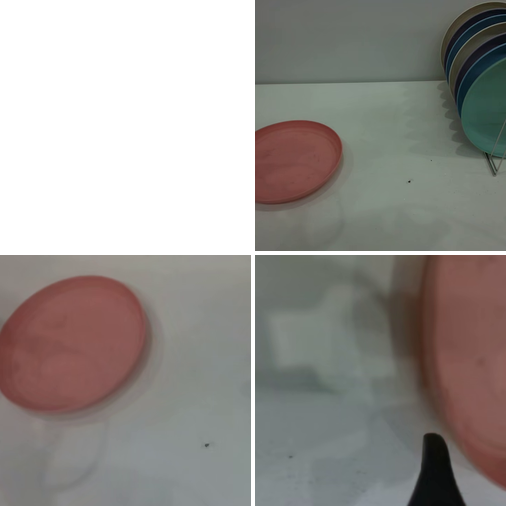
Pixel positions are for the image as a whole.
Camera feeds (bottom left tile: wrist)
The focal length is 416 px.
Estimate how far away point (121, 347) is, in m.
0.50
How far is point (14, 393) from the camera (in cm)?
49.9
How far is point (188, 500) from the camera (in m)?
0.41
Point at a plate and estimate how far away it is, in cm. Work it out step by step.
Pixel: (69, 340)
Opposite edges: (2, 393), (136, 298)
Size in the image = √((136 − 2)² + (393 − 298)²) = 164 px
Real size ≈ 19.7 cm
Distance = focal length × real size ÷ size in the image = 416 × 19.7 ÷ 164 = 50.0 cm
